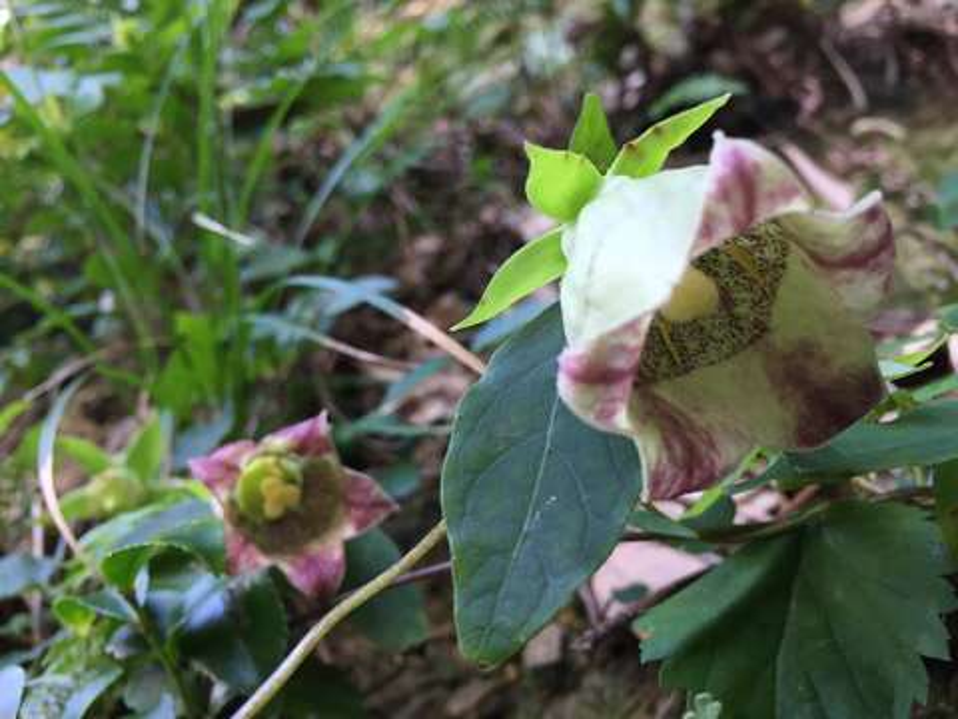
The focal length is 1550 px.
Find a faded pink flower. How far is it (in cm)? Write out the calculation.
Pixel: (719, 312)
Edges: (567, 404), (887, 216)
Size in pixels = √((887 - 567)² + (404 - 216)²) = 371 px
Physical size ≈ 3.1 cm
Distance = focal length · physical size / size in pixels = 1550 · 3.1 / 371 = 13.0 cm
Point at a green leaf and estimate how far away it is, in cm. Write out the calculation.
Pixel: (527, 498)
Edges: (499, 662), (555, 306)
Size in pixels = √((555 - 499)² + (662 - 306)²) = 360 px
Physical size ≈ 3.1 cm
Distance = focal length · physical size / size in pixels = 1550 · 3.1 / 360 = 13.3 cm
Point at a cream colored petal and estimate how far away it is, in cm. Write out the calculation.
Pixel: (629, 250)
Edges: (567, 336), (687, 168)
Size in pixels = √((687 - 567)² + (336 - 168)²) = 206 px
Physical size ≈ 1.6 cm
Distance = focal length · physical size / size in pixels = 1550 · 1.6 / 206 = 12.0 cm
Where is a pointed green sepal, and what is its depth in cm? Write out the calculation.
Pixel: (663, 140)
Edges: (613, 174), (729, 94)
Size in pixels = √((729 - 613)² + (174 - 94)²) = 141 px
Physical size ≈ 1.2 cm
Distance = focal length · physical size / size in pixels = 1550 · 1.2 / 141 = 13.2 cm
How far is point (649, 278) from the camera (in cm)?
12.0
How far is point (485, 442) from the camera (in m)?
0.138
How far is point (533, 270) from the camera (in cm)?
14.1
